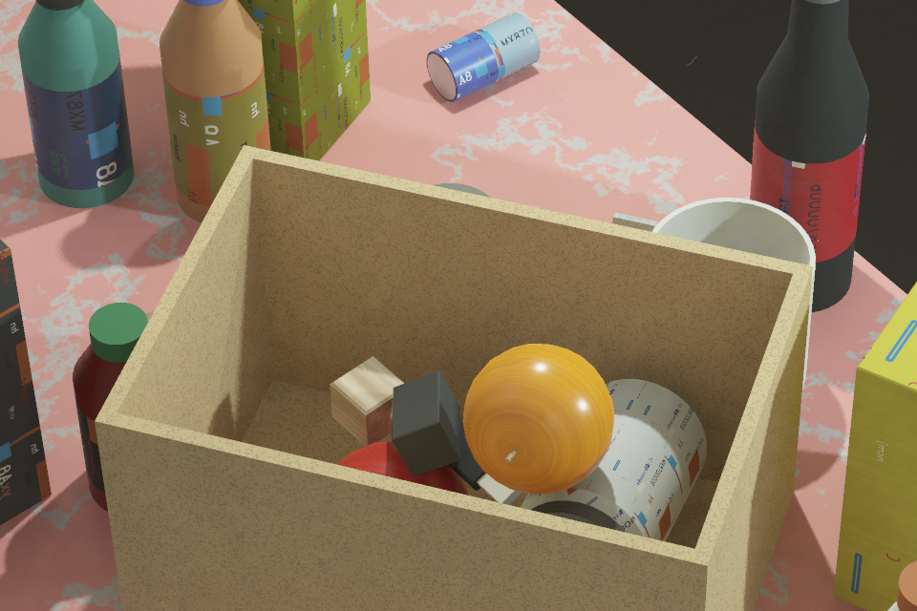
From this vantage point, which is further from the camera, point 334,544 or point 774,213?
point 774,213

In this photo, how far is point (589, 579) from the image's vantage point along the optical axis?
150.2cm

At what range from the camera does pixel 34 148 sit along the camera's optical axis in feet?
6.14

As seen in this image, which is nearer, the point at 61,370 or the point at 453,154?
the point at 61,370

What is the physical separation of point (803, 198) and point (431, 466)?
27.7 centimetres

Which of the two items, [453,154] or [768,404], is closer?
[768,404]

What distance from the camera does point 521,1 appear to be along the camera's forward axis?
2.00 m

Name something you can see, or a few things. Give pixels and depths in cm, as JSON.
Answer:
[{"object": "battery", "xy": [483, 56], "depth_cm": 192.5}]

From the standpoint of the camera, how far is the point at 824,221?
1.76 m

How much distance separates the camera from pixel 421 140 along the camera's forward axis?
6.290ft

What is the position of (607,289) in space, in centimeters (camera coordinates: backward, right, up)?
(-164.6, 7.5, 0.8)

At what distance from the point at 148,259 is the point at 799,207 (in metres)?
0.38

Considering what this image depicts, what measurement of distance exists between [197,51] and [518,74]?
0.821 feet

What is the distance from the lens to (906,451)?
5.140ft

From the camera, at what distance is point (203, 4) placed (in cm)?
176.7

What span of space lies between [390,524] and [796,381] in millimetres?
240

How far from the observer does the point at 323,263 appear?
1.70m

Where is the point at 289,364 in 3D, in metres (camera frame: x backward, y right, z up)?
(-1.767, -0.092, -0.032)
